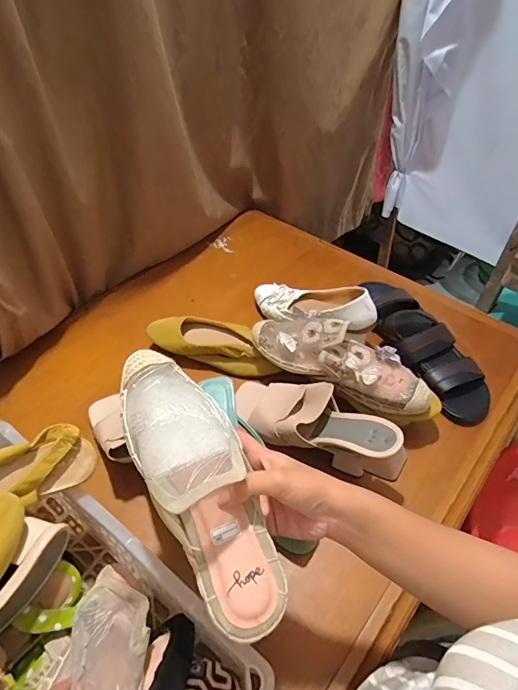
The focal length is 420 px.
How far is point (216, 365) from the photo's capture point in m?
0.755

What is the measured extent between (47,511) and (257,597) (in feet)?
1.304

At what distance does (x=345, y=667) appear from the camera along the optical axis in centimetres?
48.4

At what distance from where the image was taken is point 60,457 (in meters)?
0.446

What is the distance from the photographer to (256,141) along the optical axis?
97.7 cm

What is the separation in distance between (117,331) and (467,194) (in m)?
0.995

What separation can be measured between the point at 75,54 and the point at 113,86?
0.223ft

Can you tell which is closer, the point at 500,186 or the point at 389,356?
the point at 389,356

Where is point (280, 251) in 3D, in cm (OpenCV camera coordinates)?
(5.3, -22.7, 102.6)

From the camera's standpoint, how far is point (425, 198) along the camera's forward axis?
1.148 m

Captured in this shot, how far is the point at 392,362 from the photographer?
25.14 inches

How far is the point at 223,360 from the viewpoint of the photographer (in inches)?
29.34

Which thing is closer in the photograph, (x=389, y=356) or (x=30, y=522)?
(x=30, y=522)

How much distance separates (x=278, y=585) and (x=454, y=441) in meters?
0.451

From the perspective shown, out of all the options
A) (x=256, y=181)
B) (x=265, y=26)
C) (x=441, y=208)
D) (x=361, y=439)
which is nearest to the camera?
(x=361, y=439)

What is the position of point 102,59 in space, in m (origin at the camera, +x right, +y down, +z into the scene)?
(-0.230, -0.422, 0.621)

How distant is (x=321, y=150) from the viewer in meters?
0.997

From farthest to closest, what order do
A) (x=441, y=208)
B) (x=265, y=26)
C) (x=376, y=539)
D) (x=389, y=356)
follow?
(x=441, y=208) → (x=265, y=26) → (x=389, y=356) → (x=376, y=539)

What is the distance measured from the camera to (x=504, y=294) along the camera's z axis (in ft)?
3.530

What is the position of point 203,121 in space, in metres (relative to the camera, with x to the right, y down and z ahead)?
(-0.116, -0.473, 0.891)

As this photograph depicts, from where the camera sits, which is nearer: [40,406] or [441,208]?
[40,406]

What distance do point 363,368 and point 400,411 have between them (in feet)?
0.275

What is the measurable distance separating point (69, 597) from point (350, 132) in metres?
1.037
